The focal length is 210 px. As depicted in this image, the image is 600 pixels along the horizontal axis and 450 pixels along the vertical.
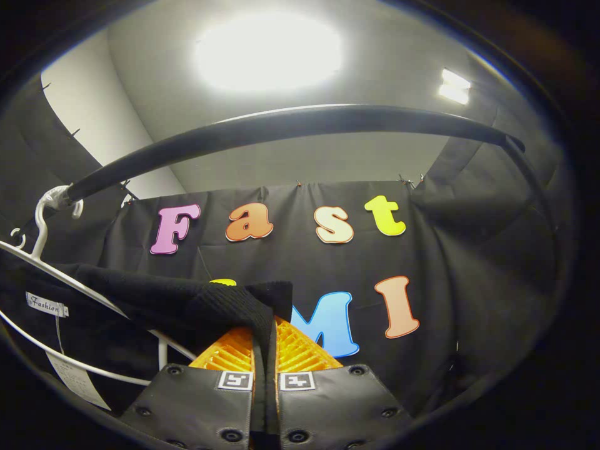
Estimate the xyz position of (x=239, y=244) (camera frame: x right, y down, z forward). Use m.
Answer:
(-0.264, 0.096, 0.848)

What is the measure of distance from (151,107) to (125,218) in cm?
146.7

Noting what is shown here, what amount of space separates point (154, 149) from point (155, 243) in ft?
3.22

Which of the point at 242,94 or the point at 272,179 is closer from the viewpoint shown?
the point at 242,94

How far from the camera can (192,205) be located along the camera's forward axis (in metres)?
0.98

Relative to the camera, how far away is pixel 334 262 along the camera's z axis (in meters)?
0.80

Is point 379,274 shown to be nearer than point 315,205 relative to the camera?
Yes

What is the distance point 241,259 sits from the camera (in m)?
0.80

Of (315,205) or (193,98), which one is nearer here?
(315,205)

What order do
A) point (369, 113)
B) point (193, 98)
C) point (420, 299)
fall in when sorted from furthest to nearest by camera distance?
point (193, 98) > point (420, 299) > point (369, 113)

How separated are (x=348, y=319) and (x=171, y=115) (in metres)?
2.36

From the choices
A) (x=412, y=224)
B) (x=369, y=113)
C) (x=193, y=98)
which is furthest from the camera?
(x=193, y=98)

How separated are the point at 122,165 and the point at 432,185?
112.8 cm

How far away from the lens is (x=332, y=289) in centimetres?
72.4

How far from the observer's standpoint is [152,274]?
0.70 metres

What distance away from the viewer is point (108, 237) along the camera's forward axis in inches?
28.57

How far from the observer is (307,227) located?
3.005 feet

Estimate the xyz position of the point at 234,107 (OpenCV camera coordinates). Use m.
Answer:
(-0.567, -1.295, 1.537)

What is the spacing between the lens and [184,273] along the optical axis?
73.0 centimetres

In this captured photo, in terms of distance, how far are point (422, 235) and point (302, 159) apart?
1.70 m

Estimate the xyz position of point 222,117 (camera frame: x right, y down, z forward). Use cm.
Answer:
(-71.7, -122.9, 160.8)

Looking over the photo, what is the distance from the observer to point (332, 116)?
76 millimetres

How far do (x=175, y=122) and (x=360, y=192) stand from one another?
1.96 m
